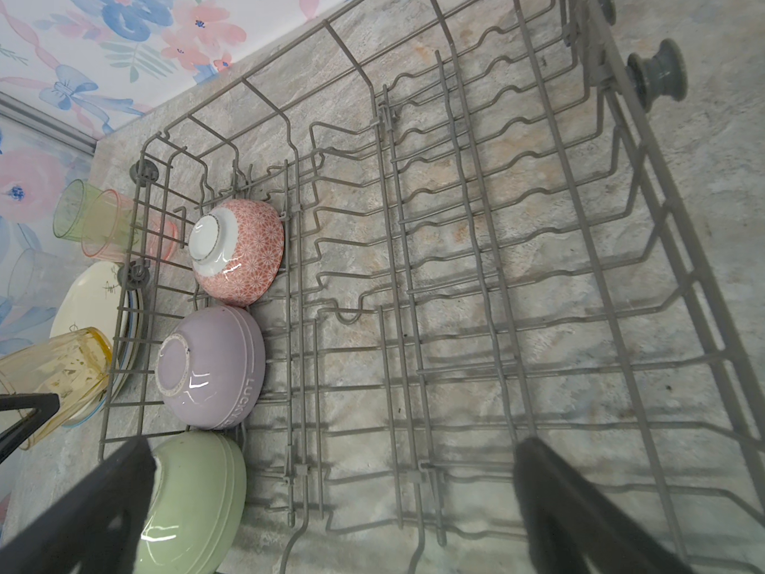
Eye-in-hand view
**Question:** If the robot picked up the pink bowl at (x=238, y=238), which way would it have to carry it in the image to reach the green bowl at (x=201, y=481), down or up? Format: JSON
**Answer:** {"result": "down"}

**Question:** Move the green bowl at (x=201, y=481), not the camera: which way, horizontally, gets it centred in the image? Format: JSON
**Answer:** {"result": "right"}

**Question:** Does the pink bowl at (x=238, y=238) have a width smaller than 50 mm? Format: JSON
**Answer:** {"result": false}

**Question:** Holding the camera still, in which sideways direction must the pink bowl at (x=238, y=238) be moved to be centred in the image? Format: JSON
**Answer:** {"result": "right"}

